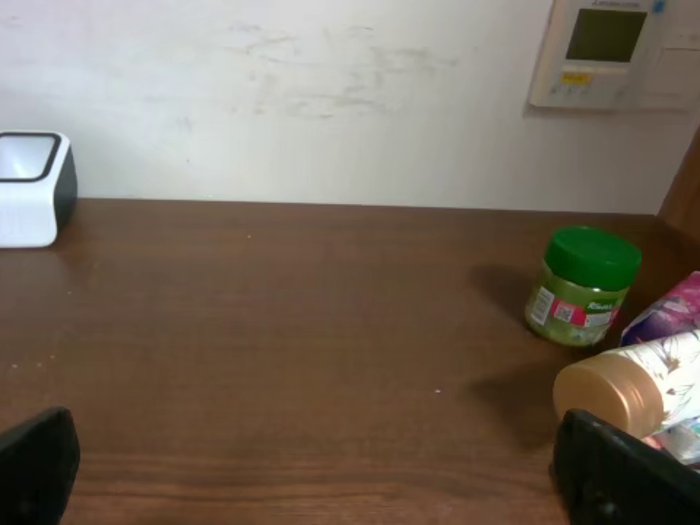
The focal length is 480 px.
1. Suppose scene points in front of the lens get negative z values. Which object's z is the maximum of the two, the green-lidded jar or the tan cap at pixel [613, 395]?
the tan cap
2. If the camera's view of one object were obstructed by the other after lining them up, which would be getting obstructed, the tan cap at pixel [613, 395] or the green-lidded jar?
the green-lidded jar
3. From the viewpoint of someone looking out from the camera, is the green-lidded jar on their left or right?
right
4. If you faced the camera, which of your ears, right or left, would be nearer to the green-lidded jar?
left
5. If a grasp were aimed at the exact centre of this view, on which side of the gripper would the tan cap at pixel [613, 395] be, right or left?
right
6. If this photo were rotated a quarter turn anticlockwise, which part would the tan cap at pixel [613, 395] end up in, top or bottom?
top
